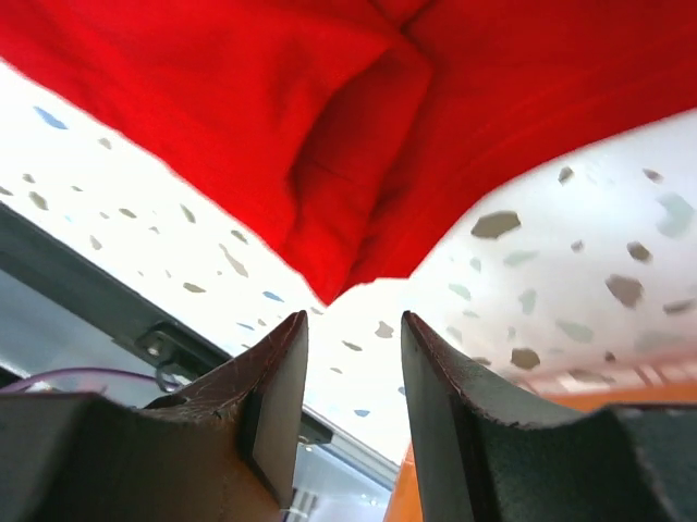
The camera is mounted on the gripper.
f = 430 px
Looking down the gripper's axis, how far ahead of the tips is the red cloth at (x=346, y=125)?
3.7 centimeters
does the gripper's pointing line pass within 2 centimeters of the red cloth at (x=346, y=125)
No
